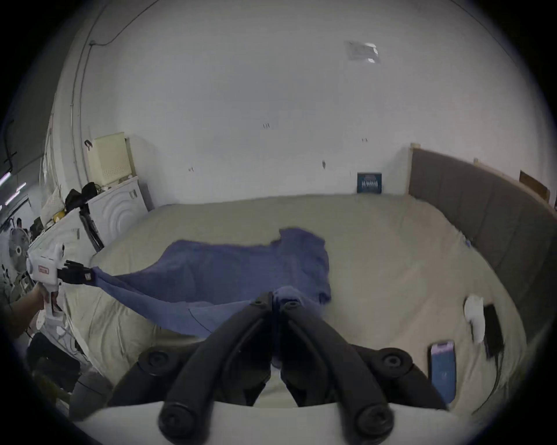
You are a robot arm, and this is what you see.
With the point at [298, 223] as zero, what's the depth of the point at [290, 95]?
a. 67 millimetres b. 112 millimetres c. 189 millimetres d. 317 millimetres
b. 112 millimetres
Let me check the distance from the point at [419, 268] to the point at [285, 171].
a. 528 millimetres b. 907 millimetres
b. 907 millimetres
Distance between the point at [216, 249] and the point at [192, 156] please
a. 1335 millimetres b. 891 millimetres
b. 891 millimetres
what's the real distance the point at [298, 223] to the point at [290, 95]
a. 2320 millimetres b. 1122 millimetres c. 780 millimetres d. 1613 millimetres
c. 780 millimetres
